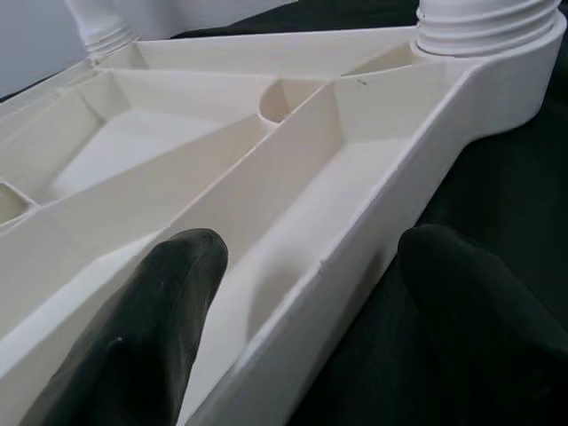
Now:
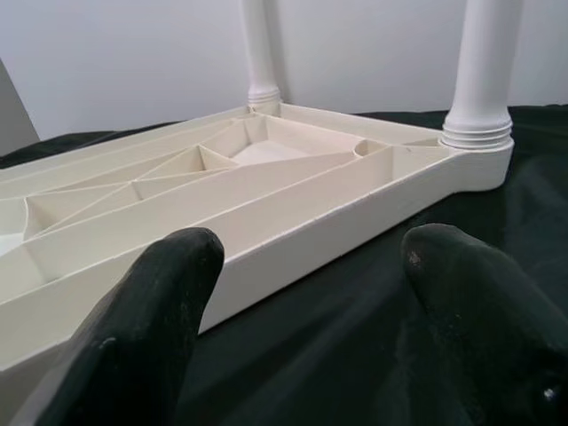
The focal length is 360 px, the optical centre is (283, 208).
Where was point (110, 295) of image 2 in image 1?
on the gripper
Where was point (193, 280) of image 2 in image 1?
on the gripper
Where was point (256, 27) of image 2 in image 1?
out of view
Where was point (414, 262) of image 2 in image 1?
on the gripper
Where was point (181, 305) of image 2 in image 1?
on the gripper
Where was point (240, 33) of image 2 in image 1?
out of view
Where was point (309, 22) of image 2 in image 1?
out of view
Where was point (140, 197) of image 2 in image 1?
out of view
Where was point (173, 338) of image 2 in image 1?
on the gripper
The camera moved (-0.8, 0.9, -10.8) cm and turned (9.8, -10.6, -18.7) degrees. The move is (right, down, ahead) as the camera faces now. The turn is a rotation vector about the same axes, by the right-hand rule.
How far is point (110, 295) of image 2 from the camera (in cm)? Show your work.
Same point in image 1: it moves with the camera, so can't triangulate
Depth by eye ≈ 6.5 cm
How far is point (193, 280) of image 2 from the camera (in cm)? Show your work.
Same point in image 1: it moves with the camera, so can't triangulate
Depth by eye ≈ 8.1 cm
